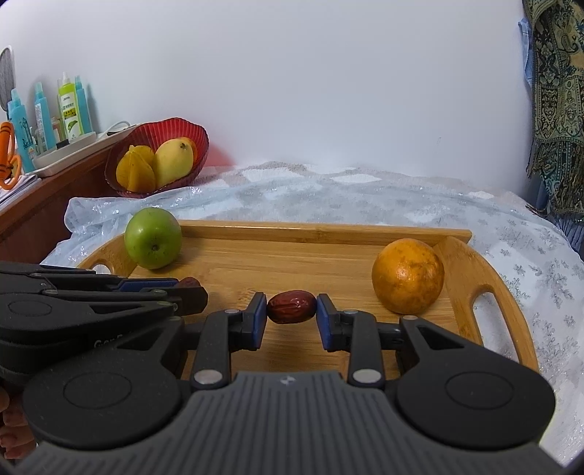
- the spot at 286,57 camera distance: 46.3 cm
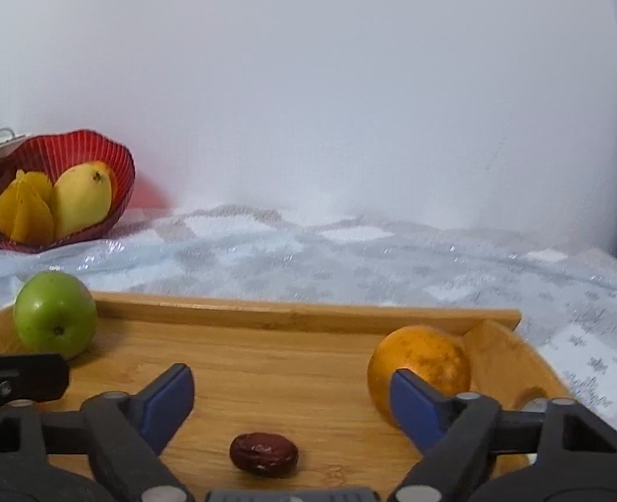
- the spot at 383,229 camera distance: 55.0 cm
